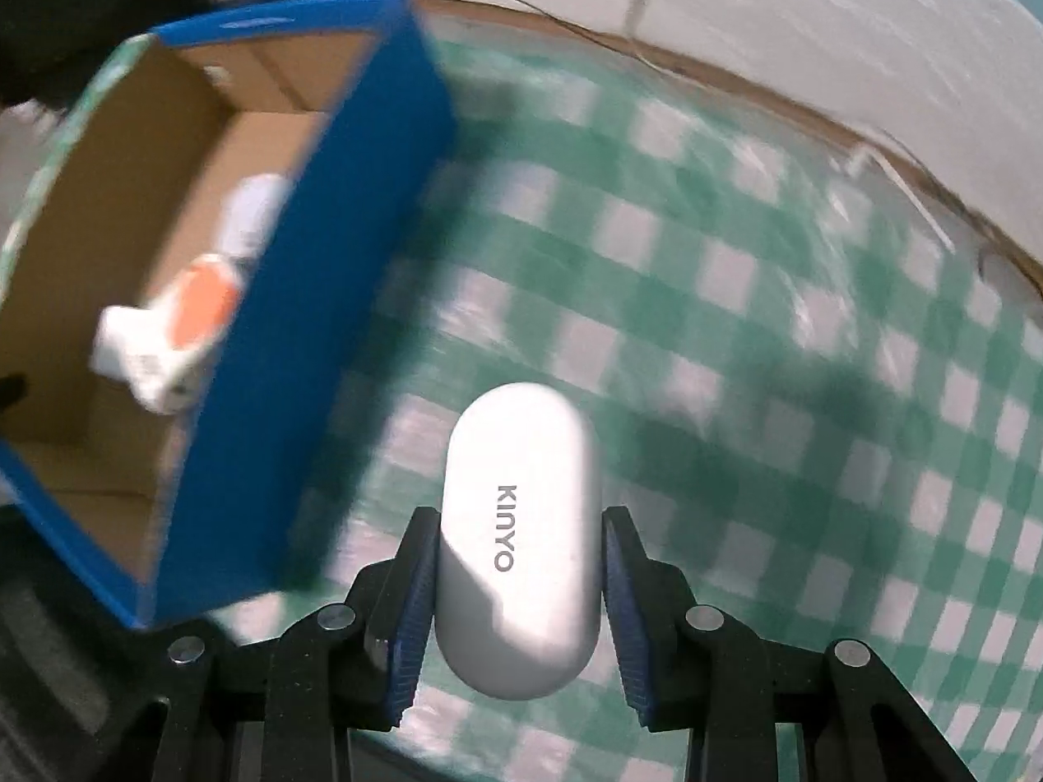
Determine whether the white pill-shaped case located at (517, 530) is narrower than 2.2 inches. Yes
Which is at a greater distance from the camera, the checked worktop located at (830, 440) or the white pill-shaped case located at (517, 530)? checked worktop
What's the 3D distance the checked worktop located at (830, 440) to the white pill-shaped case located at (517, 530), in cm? 22.4
